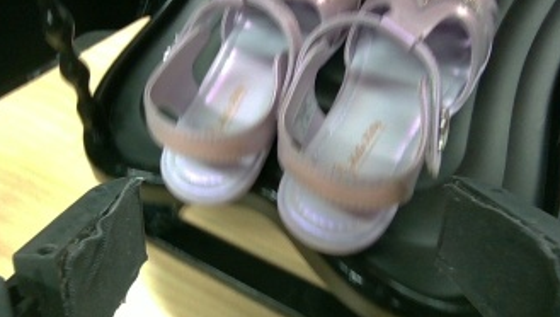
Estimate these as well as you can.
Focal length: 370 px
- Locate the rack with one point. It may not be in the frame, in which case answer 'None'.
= (x=496, y=171)
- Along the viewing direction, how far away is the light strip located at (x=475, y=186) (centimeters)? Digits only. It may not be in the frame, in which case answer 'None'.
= None
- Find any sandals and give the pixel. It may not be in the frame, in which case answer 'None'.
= (x=300, y=111)
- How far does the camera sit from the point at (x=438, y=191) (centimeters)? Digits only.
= 19.0
